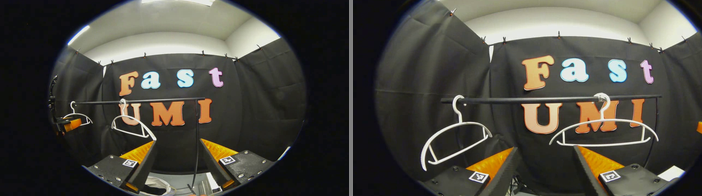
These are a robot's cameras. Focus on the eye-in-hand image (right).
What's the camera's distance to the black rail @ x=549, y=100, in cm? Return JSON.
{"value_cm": 30.0}
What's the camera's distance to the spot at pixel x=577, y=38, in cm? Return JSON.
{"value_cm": 93.2}
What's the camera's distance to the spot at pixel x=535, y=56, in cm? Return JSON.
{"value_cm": 105.0}
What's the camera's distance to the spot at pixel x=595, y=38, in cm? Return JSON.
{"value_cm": 86.5}
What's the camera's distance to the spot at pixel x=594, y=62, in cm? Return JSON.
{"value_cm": 86.1}
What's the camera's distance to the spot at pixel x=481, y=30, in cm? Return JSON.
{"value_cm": 137.8}
